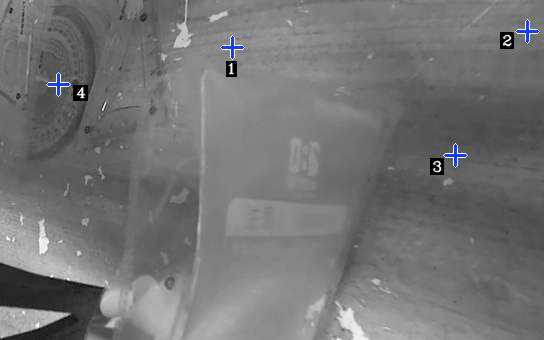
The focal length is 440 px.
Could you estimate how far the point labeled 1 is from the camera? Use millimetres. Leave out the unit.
216
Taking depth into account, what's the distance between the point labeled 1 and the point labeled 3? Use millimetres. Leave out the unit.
98
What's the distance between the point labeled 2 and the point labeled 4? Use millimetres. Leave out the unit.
227
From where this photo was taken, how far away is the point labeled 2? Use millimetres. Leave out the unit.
177
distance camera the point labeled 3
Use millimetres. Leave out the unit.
179
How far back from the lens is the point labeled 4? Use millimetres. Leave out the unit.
259
